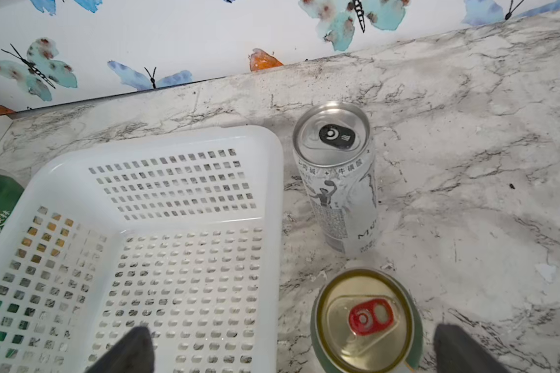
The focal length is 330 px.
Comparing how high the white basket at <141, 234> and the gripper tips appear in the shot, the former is higher.
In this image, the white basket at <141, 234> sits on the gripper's left.
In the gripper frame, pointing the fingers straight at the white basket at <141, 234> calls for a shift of 17 cm to the left and 16 cm down.
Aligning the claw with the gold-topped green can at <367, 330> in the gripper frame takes 4 cm to the right and 7 cm down.
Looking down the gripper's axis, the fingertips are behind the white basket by 24 cm.
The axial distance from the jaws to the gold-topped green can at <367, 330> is 6 cm.
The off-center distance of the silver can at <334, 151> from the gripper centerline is 3 cm to the right.
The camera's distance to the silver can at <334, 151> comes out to 22 cm.
